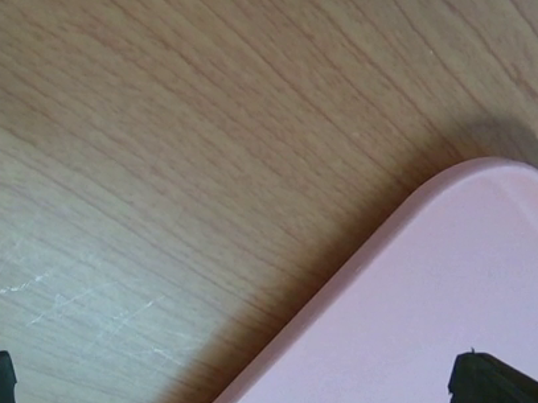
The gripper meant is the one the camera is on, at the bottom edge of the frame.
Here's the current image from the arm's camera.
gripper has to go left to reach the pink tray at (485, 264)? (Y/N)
N
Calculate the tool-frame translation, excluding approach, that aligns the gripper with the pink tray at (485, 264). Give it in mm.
right: 95 mm; down: 32 mm
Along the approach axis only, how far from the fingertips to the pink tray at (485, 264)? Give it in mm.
93 mm
